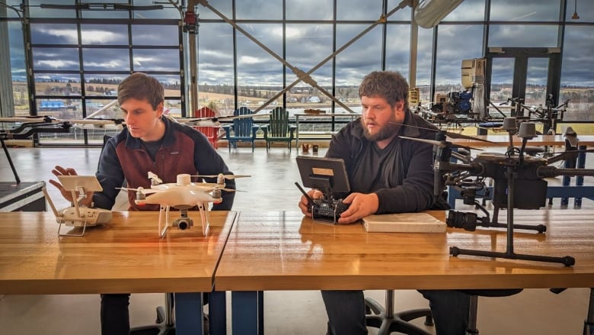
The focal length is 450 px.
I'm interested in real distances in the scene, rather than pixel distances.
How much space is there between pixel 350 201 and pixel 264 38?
373 inches

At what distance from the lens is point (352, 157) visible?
2.19 m

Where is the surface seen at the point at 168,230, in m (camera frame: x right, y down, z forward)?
(-0.47, 0.23, 1.62)

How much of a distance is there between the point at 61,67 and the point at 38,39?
805mm

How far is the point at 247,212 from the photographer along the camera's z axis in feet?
6.29

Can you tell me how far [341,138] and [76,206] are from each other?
1.21 meters

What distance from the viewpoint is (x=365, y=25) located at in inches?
413

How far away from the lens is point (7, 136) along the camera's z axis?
4277 mm

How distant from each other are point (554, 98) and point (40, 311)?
11.2 metres

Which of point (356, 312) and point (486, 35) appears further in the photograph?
point (486, 35)

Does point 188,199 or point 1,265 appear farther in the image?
point 188,199

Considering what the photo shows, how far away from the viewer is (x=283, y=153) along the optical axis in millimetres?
9555

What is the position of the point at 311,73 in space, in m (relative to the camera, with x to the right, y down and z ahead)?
(0.35, -2.22, 10.60)

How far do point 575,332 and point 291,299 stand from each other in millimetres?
1498

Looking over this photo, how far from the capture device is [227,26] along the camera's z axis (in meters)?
10.5

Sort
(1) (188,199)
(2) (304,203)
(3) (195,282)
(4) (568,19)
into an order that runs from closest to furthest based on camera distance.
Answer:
(3) (195,282), (1) (188,199), (2) (304,203), (4) (568,19)

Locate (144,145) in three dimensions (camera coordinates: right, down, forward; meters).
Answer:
(-0.73, -0.11, 2.13)

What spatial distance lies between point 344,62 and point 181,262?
32.7ft

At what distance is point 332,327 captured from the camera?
1625 mm

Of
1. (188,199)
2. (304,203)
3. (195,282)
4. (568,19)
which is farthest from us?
(568,19)

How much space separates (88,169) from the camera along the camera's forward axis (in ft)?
23.7

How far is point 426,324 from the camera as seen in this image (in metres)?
2.38

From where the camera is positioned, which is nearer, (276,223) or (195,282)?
(195,282)
